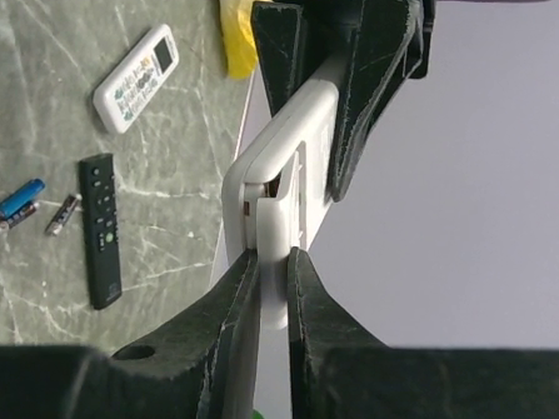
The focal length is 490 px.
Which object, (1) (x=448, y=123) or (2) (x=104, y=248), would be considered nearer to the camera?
(2) (x=104, y=248)

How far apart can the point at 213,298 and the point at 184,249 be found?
57.3 cm

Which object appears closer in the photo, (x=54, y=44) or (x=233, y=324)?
(x=233, y=324)

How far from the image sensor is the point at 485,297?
0.669 meters

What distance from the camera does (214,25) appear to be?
0.649 m

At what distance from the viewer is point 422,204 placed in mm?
716

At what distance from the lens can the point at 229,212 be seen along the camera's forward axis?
14.6 cm

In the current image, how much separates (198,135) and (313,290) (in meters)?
0.570

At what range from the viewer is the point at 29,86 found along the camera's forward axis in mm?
382

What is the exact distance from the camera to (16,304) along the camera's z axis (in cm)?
40.3

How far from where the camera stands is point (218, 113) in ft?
2.298

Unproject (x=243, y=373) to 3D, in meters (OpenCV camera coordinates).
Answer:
(-0.006, 0.027, 0.081)

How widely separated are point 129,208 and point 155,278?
11.3cm

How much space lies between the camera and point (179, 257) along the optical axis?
2.136ft

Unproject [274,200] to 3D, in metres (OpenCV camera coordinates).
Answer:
(-0.001, -0.003, 0.138)

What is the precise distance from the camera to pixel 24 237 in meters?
0.399

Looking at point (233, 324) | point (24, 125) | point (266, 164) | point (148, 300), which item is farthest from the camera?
point (148, 300)

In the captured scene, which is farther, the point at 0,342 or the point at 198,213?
the point at 198,213

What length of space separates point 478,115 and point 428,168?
0.348 ft

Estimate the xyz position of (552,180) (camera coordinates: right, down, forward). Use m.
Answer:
(0.378, -0.040, 0.669)

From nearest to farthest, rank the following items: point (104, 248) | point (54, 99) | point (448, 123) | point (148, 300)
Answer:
point (54, 99) → point (104, 248) → point (148, 300) → point (448, 123)

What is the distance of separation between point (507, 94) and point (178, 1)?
0.478 m

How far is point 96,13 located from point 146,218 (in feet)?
0.739
